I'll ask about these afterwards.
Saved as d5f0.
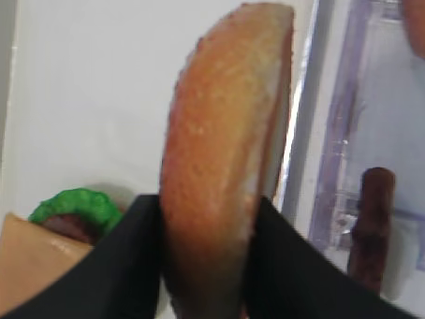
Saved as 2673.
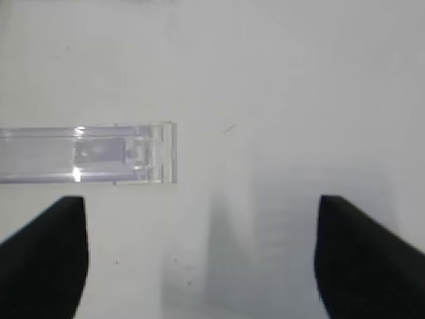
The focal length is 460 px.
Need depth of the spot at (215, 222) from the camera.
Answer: 28.0 centimeters
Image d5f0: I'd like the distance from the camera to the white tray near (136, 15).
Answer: 33.7 centimeters
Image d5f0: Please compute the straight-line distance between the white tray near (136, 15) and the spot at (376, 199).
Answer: 21.9 centimeters
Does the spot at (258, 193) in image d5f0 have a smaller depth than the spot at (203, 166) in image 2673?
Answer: yes
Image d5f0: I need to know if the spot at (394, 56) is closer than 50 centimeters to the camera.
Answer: yes
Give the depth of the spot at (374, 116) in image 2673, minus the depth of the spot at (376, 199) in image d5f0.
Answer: 7.1 centimeters
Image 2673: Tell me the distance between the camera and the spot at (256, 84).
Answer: 29.4 centimeters
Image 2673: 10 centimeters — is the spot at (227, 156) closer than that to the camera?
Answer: no
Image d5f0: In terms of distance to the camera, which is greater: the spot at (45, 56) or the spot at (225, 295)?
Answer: the spot at (45, 56)
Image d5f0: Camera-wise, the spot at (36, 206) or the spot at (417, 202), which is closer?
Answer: the spot at (417, 202)
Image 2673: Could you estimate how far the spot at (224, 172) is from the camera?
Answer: 28.5 centimeters
